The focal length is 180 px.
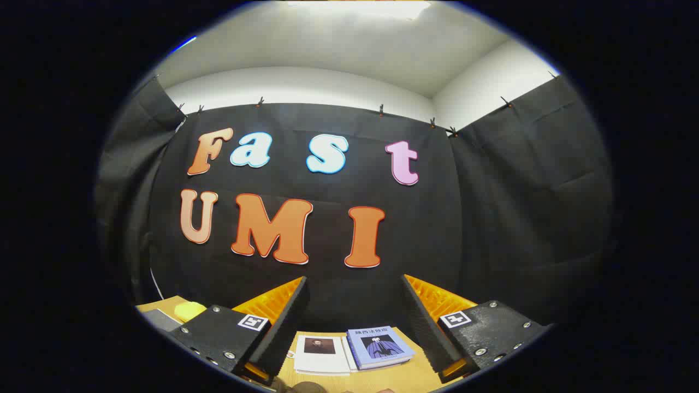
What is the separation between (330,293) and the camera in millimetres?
688

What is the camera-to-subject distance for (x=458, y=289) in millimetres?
805

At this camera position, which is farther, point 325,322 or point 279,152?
point 279,152

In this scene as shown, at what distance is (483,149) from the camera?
0.874 metres

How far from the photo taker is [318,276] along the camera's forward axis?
0.703 meters

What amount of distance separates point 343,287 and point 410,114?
6.972ft

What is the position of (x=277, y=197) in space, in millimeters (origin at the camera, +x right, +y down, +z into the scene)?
(-352, -34, 768)

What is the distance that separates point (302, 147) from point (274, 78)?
176.2cm

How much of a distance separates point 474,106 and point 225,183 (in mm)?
2257

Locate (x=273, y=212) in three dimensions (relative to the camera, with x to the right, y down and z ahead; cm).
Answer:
(-36.1, 4.5, 74.4)

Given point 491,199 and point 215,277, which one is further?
point 491,199

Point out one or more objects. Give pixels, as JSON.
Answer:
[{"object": "small square black-and-white marker", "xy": [253, 322]}]

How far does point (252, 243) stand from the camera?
2.247 ft

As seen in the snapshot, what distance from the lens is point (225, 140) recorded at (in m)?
0.792

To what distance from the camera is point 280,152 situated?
835 mm

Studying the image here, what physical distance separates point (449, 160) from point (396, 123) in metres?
0.450

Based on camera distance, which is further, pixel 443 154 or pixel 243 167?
pixel 443 154

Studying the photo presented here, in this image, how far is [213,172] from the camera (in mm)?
730
